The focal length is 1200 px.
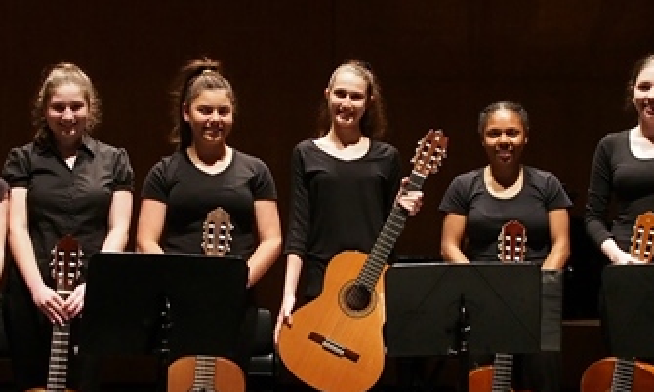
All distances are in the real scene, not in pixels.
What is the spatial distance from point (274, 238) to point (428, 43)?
5056 millimetres

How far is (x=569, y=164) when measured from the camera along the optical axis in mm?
9139

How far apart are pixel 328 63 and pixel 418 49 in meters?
0.71

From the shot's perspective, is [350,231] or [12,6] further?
[12,6]

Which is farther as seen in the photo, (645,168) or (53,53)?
(53,53)

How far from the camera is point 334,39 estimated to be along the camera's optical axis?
30.7ft

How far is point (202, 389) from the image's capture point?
435 centimetres

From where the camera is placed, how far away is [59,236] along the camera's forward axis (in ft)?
14.5

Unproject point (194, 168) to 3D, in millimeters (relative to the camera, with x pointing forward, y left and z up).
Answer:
(4565, 505, 103)

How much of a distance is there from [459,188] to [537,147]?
15.3ft

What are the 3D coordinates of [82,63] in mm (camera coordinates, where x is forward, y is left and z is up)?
(9369, 1896, 1030)

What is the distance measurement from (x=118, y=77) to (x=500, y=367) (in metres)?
5.72

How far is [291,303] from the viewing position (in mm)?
4399

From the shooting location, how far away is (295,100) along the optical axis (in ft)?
30.7

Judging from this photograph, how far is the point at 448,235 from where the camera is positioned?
4.65 meters

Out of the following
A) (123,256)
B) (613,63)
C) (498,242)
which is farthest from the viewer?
(613,63)

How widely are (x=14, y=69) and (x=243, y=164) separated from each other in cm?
529

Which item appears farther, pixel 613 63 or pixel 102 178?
pixel 613 63

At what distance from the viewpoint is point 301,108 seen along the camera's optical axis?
9.34 m

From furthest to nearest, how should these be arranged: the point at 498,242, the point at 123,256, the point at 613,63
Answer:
the point at 613,63 → the point at 498,242 → the point at 123,256

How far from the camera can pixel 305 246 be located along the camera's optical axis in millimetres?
4571

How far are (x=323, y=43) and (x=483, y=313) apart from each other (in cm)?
568

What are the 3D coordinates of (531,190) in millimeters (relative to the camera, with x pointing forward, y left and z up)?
(4618, -792, 22)
